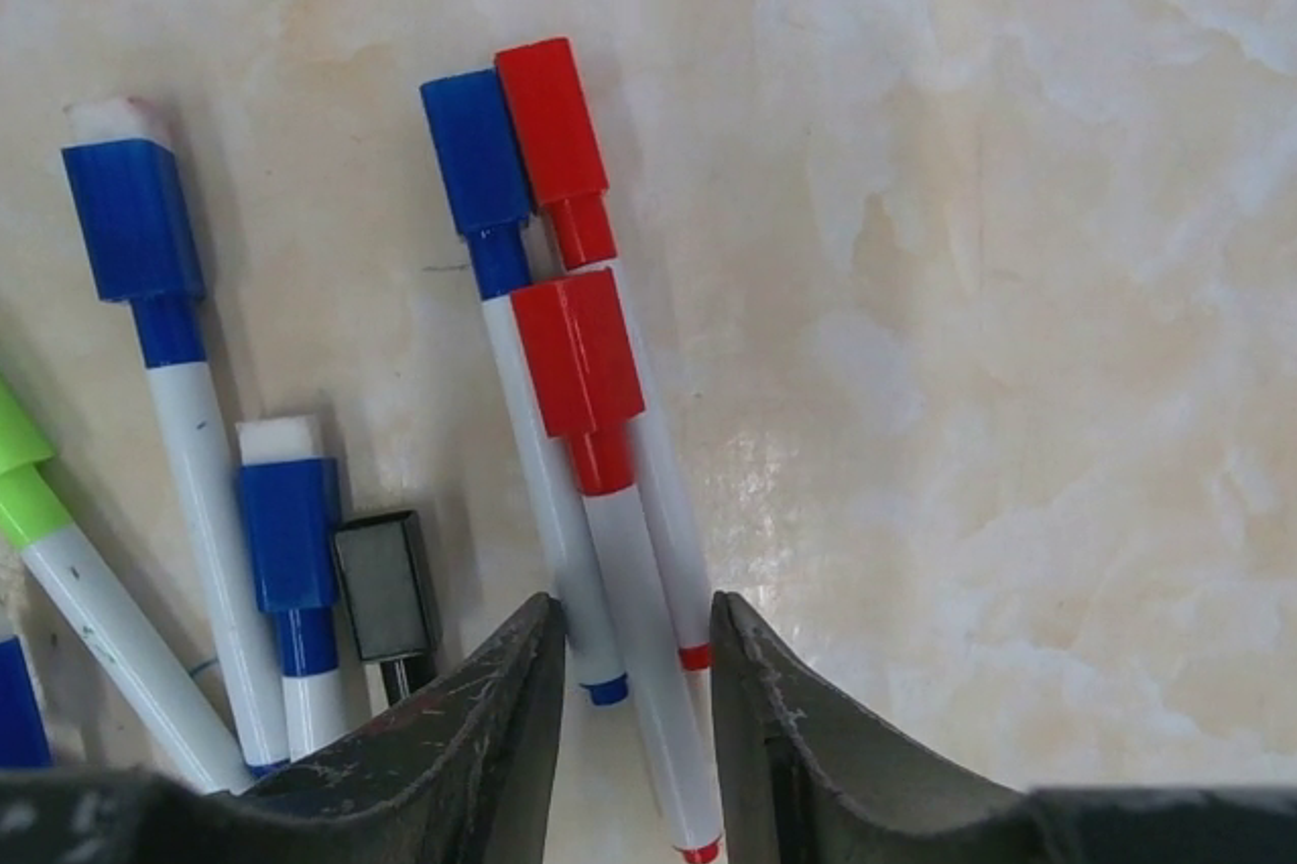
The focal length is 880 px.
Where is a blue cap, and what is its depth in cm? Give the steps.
Location: (470, 122)
Opposite edges: (457, 76), (513, 289)
Size in pixels = sqrt((513 - 457)^2 + (289 - 76)^2) = 220 px
Physical size ≈ 3.2 cm
Depth = focal length * physical size / size in pixels = 880 * 3.2 / 220 = 12.8 cm
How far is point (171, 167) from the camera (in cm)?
13.4
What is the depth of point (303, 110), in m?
0.14
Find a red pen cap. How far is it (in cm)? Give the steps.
Location: (566, 310)
Opposite edges: (559, 278), (615, 490)
Size in pixels = sqrt((615 - 559)^2 + (490 - 278)^2) = 219 px
Physical size ≈ 3.4 cm
Depth = focal length * physical size / size in pixels = 880 * 3.4 / 219 = 13.7 cm
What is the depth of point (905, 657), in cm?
16.7
